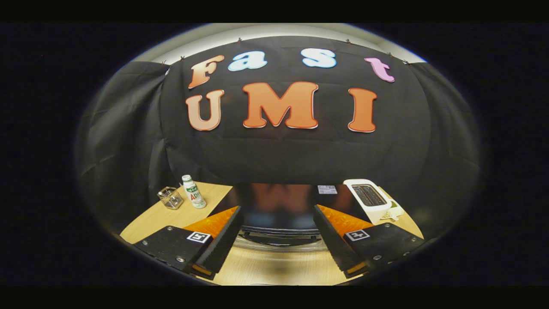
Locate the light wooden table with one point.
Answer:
(274, 268)

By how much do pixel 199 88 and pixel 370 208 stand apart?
1197 millimetres

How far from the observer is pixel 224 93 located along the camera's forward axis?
0.74 meters

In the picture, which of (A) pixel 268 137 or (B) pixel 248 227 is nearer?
(B) pixel 248 227

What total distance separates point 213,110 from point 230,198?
2.360 feet

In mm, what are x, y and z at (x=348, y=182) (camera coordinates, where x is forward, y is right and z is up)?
(485, 271, -98)

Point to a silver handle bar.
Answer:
(279, 241)

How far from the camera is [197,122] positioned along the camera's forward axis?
2.768 ft

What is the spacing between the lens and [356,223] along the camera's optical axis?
92 millimetres

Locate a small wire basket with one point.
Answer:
[170, 197]

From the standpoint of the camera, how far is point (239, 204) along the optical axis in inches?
12.86

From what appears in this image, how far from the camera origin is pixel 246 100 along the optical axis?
731 mm

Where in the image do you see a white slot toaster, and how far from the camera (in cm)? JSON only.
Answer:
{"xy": [369, 198], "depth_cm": 36.8}

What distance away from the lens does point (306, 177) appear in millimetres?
832

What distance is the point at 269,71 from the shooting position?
637 mm

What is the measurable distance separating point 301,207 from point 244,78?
816mm

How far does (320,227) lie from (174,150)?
4.101 ft

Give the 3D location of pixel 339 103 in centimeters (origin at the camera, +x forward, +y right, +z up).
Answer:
(64.1, 32.6, 34.7)

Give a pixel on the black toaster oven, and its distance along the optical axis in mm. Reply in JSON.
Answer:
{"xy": [279, 201], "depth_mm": 342}

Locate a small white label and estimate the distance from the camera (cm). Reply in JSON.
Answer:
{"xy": [327, 189], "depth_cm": 40.3}

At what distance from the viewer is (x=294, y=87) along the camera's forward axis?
65.5 cm

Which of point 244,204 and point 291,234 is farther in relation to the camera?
point 244,204

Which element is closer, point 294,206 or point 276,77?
point 294,206
